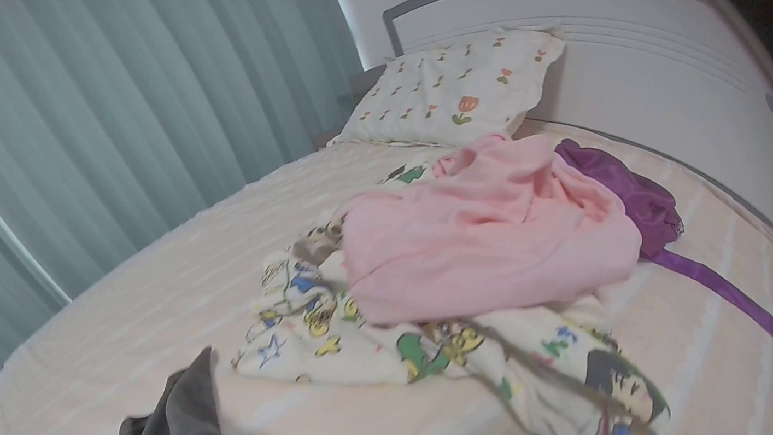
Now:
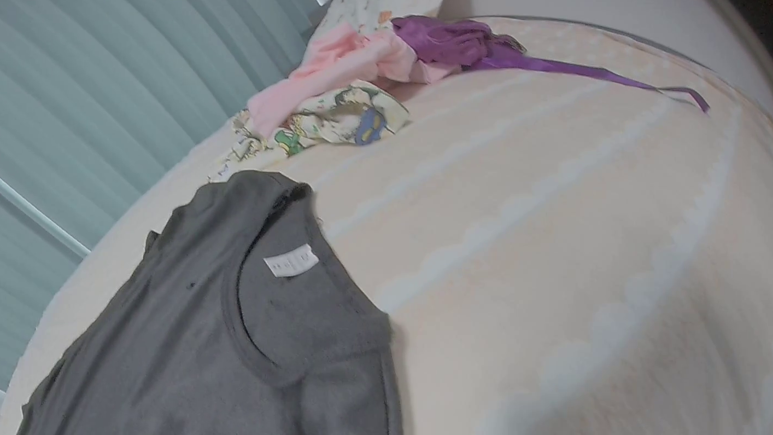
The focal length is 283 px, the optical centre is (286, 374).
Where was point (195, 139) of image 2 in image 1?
[205, 196]
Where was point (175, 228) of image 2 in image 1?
out of view
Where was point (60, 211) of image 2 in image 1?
[43, 246]
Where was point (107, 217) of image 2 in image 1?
[93, 263]
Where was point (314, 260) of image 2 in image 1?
out of view
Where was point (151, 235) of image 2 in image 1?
[131, 427]
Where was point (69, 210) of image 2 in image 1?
[53, 248]
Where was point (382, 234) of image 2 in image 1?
out of view
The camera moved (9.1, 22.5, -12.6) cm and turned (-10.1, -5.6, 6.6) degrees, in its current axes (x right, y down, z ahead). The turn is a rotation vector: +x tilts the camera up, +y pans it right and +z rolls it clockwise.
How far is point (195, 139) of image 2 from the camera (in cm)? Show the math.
Match in image 1: (205, 196)
Lens distortion: too large to triangulate
Depth ~ 113.5 cm
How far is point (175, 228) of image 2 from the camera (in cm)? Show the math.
Match in image 1: out of view, so can't triangulate
Depth ~ 34.3 cm
